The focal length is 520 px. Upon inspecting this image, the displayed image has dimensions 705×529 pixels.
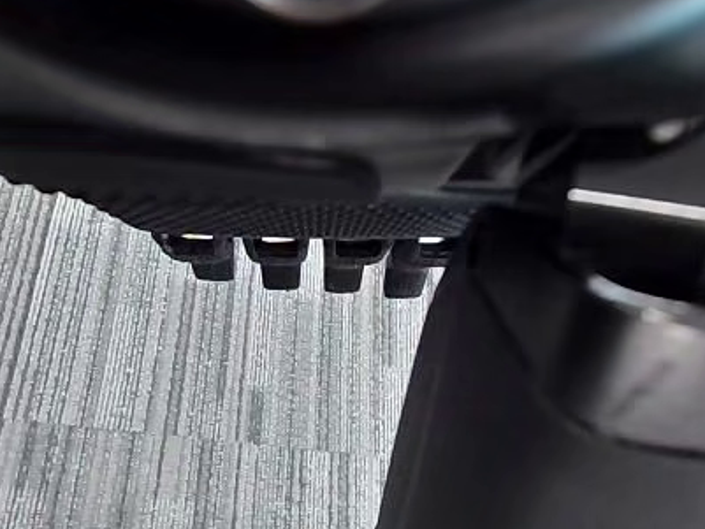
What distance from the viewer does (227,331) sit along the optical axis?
47.8cm

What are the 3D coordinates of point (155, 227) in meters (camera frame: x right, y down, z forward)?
(-0.033, -0.006, 0.086)

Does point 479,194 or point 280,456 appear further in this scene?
point 280,456

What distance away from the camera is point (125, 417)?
1.366 feet

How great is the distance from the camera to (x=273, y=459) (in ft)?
1.46

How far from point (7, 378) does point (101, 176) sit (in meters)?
0.43

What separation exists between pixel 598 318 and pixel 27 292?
1.596 feet

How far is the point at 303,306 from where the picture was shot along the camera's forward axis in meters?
0.52

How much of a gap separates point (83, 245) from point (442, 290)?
0.47 m

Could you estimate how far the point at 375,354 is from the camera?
1.729 ft

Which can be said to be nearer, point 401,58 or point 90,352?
point 401,58

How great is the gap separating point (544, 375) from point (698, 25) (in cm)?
3.1

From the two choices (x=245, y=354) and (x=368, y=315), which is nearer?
(x=245, y=354)

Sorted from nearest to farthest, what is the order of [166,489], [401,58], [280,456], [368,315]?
[401,58] < [166,489] < [280,456] < [368,315]

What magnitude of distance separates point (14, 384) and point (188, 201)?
424 mm

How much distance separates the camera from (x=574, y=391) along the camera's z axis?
1.91 inches

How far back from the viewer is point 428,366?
0.07 m

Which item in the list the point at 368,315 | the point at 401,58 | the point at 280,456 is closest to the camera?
the point at 401,58

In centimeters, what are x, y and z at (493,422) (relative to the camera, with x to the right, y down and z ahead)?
(1.5, 1.7, 5.5)

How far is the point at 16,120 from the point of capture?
0.173 ft

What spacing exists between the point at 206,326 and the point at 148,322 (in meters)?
0.05

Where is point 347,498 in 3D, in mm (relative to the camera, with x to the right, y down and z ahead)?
(-5, 213, 456)

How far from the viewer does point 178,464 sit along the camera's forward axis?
0.42 metres
